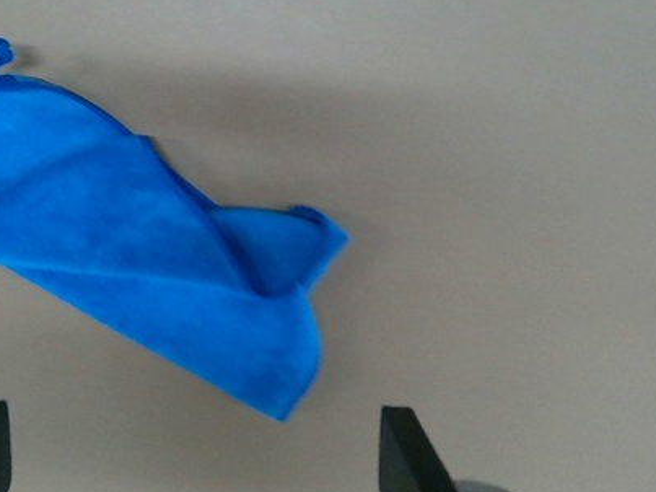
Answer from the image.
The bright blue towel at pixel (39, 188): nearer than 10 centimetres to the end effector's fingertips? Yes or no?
no
